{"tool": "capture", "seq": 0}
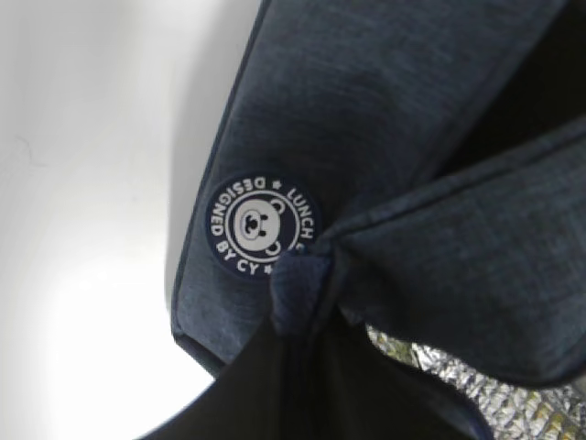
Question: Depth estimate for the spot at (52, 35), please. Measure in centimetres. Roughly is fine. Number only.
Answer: 18

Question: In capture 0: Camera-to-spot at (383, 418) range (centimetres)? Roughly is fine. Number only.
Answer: 7

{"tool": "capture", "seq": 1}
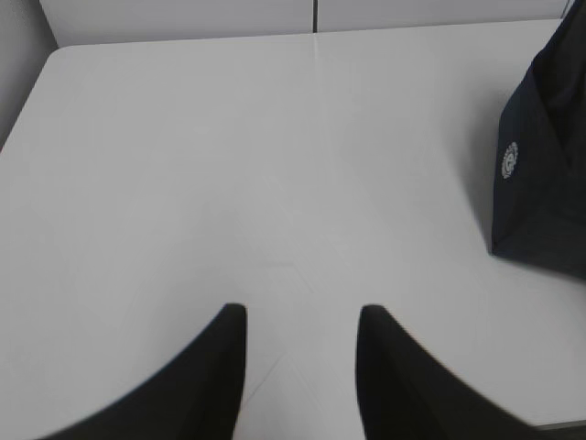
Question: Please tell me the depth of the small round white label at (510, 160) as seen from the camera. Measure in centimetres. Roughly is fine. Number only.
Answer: 42

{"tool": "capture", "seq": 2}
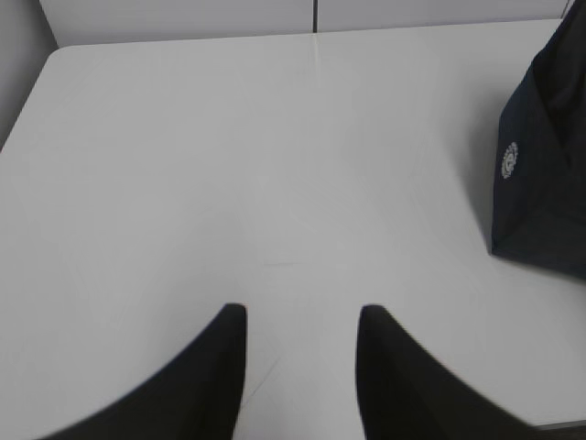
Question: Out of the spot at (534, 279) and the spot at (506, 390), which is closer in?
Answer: spot at (506, 390)

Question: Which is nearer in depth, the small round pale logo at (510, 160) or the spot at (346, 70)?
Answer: small round pale logo at (510, 160)

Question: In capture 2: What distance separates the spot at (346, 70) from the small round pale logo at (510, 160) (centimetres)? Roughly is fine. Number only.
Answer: 29

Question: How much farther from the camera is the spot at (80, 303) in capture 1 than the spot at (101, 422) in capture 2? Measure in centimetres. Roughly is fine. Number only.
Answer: 32

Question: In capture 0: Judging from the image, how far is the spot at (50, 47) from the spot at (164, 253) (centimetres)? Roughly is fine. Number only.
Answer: 9

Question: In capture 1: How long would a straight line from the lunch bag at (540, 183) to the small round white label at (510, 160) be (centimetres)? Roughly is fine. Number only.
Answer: 7

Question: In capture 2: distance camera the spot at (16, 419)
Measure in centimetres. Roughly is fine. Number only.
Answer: 32

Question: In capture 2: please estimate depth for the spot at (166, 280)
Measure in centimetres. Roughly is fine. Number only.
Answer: 40

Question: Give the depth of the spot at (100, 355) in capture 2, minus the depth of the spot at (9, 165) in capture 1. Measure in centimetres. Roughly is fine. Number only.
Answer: -15

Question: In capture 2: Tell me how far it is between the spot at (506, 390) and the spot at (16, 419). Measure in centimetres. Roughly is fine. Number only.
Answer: 36

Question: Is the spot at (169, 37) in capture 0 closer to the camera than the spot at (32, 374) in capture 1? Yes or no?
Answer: yes

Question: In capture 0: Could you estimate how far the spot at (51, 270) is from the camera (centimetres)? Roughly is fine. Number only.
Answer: 18

